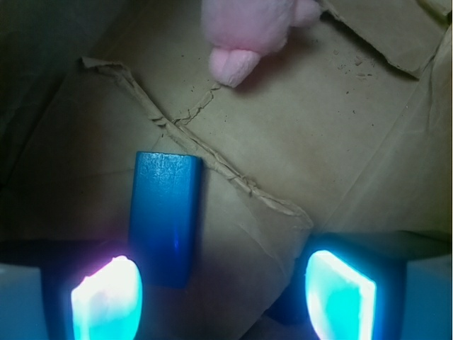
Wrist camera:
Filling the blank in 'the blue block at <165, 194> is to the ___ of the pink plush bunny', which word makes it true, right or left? Left.
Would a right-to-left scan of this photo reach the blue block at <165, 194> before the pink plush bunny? No.
